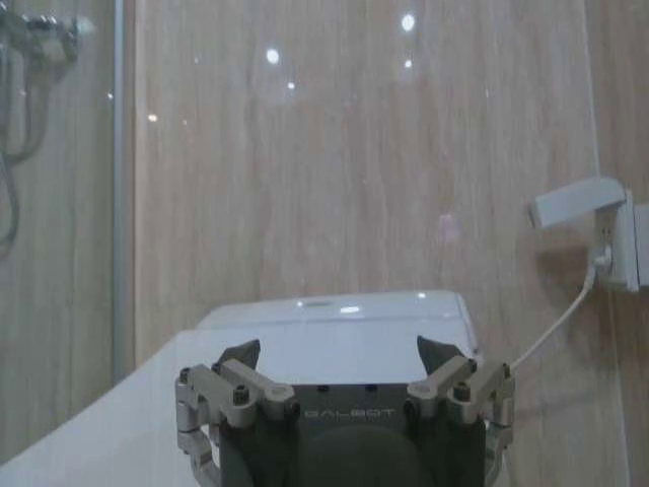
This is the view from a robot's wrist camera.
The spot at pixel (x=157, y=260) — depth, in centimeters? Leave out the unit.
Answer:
85.3
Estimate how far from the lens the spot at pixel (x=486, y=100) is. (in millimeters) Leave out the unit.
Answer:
738
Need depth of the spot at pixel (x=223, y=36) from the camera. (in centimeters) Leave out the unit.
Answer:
86.4
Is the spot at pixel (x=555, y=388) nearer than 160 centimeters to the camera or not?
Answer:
yes
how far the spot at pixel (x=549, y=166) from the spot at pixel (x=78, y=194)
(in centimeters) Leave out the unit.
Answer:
113.3
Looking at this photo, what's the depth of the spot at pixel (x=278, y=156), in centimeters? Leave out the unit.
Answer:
82.1
